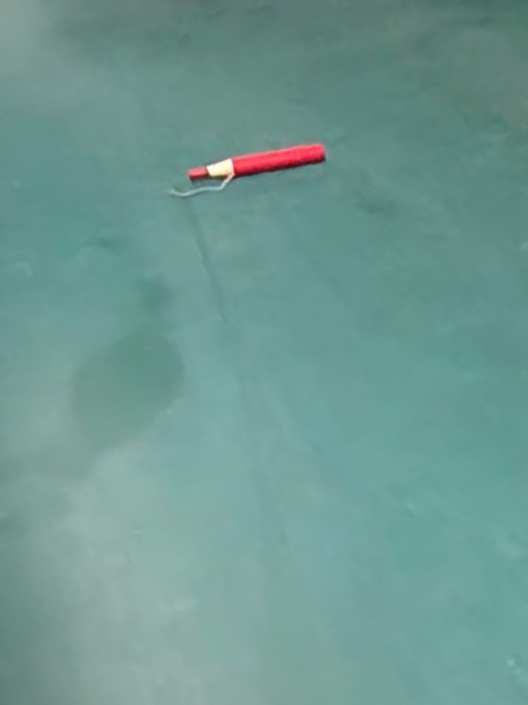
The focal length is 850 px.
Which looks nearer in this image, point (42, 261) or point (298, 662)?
point (298, 662)

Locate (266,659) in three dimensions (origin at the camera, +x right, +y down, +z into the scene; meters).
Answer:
(0.001, 0.098, 0.281)

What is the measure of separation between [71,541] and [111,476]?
0.093 feet

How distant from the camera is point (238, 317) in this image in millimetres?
379

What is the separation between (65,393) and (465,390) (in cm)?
16.5

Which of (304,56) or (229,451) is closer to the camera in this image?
(229,451)

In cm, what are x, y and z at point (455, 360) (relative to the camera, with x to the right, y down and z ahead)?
(8.3, 0.3, 36.5)

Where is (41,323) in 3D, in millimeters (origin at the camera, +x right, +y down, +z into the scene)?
(-98, -13, 374)

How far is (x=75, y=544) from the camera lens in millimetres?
306

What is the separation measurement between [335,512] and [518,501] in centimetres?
6.9

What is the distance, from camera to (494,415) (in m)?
0.347

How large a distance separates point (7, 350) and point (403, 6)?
36.0 cm

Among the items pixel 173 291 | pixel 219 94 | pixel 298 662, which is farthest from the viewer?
pixel 219 94

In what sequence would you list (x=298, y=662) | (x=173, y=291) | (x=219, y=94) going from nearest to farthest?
(x=298, y=662)
(x=173, y=291)
(x=219, y=94)

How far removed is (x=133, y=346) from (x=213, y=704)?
149 mm

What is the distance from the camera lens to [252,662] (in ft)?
0.922

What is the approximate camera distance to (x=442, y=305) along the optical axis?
386mm

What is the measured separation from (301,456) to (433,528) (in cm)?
5.5

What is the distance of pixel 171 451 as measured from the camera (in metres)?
0.333

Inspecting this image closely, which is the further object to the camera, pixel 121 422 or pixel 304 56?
pixel 304 56

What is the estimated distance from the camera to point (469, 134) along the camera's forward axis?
471mm

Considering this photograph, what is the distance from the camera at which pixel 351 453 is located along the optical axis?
332 millimetres

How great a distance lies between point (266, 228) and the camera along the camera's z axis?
1.366 ft
